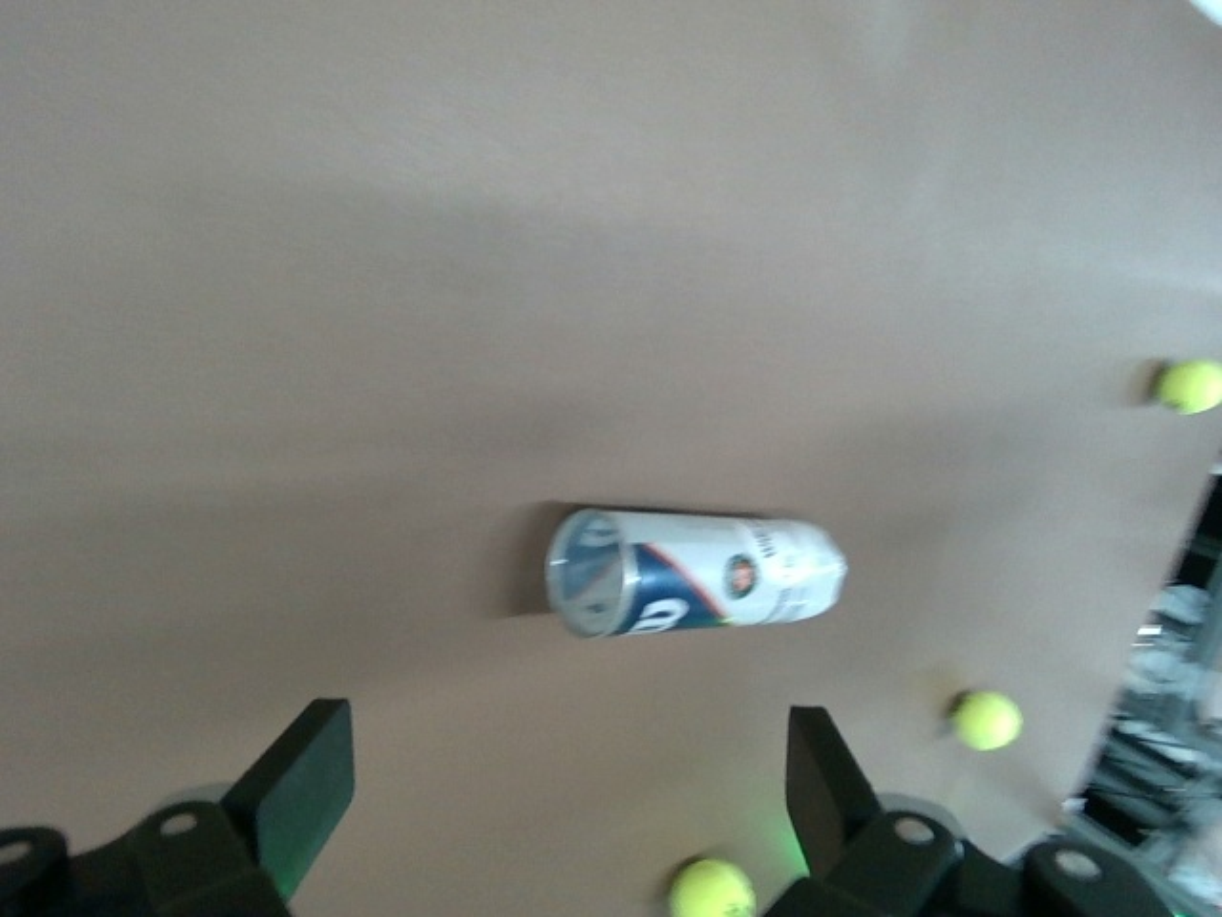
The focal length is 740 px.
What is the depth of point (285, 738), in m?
0.132
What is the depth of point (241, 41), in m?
0.286
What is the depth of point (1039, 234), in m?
0.665
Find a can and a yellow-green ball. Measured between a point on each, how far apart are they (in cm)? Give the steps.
Can: at (625, 572), depth ≈ 41.0 cm
Yellow-green ball: at (711, 887), depth ≈ 65.5 cm
Difference across the image ≈ 32.6 cm
Depth difference = 65.5 - 41.0 = 24.5 cm
Straight-line distance = √(difference across the image² + depth difference²) = √(32.6² + 24.5²) = 40.8 cm
